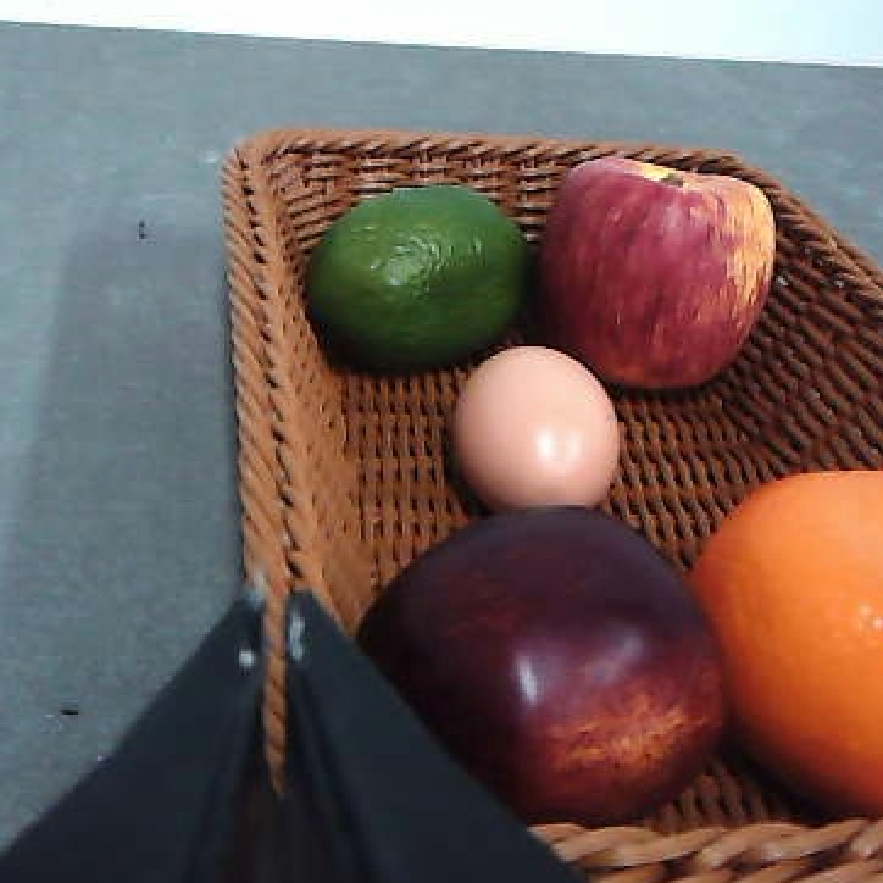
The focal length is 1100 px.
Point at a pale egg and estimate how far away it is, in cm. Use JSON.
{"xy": [540, 428], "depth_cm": 28.4}
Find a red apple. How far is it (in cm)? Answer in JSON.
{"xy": [657, 267], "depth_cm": 33.0}
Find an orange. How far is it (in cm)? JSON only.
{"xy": [876, 632], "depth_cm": 20.7}
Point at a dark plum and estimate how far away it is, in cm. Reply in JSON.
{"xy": [552, 664], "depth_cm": 19.3}
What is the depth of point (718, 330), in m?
0.337
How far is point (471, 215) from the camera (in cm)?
35.2
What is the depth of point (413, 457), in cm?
33.0
